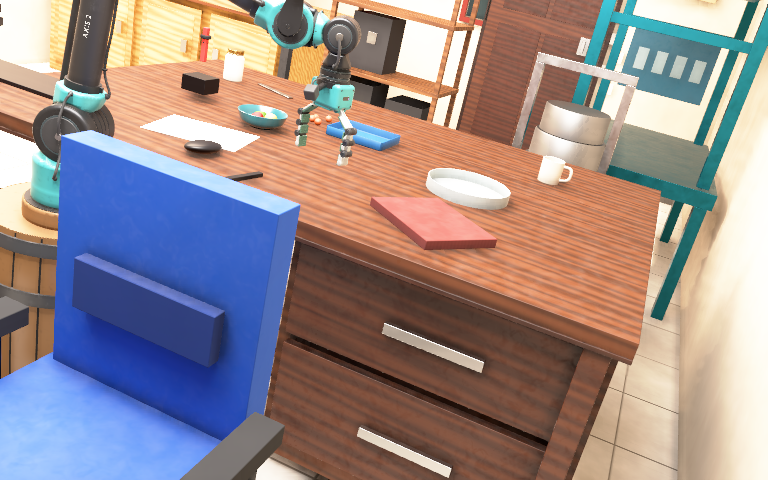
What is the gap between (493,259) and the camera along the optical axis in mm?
1709

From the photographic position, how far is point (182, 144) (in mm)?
2028

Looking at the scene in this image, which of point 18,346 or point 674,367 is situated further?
point 674,367

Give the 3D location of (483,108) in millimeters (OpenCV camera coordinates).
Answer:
(883, -1167, 6217)

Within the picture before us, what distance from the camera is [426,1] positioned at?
623.0 cm

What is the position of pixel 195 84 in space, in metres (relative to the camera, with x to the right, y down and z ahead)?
(-0.675, -0.557, 2.510)

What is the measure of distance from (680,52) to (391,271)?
3704mm

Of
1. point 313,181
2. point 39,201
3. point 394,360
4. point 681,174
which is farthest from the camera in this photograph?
point 681,174

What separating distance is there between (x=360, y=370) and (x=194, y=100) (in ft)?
4.16

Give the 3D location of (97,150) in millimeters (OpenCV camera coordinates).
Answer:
(-487, -152, 1190)

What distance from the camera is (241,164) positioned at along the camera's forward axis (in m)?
1.97

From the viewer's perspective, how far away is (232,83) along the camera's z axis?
2.93 m

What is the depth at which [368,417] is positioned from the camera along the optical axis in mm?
1828

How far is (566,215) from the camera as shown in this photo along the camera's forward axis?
218.1cm

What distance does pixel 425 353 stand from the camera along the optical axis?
1.71 meters

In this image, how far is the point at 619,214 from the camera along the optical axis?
7.611ft

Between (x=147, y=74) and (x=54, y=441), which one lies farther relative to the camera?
(x=147, y=74)

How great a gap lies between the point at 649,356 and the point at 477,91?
139.33 inches

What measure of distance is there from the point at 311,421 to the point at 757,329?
1.31m

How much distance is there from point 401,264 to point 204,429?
572 millimetres

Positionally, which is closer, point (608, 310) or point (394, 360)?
point (608, 310)

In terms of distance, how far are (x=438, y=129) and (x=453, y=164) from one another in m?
0.52

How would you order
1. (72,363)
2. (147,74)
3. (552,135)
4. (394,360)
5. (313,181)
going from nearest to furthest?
(72,363) < (394,360) < (313,181) < (147,74) < (552,135)
